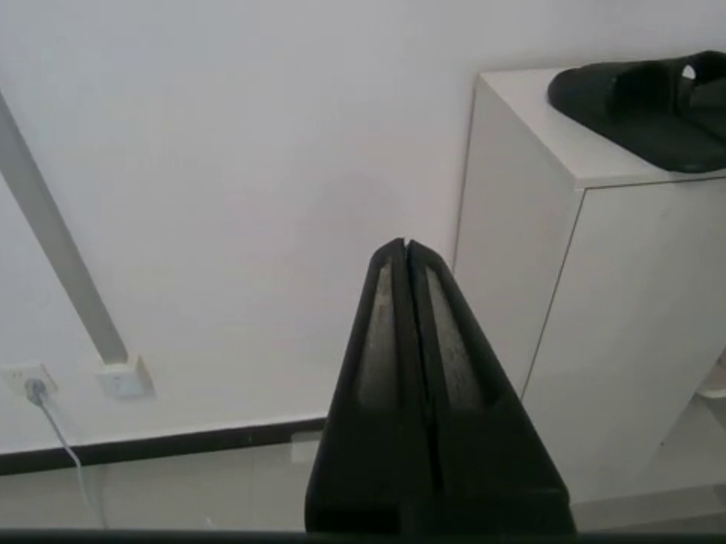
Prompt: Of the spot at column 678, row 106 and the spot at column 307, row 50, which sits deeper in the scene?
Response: The spot at column 307, row 50

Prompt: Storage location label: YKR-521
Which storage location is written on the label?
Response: The label gives the storage location as YKR-521.

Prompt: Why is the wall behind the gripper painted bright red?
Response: It's actually white.

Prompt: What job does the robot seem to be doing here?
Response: It's not clear, since the gripper is closed and isn't touching anything, though it may be about to handle the footwear.

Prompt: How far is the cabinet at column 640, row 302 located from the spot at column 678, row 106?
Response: 0.214 m

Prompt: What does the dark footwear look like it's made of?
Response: It looks like it's made of rubber or soft foam.

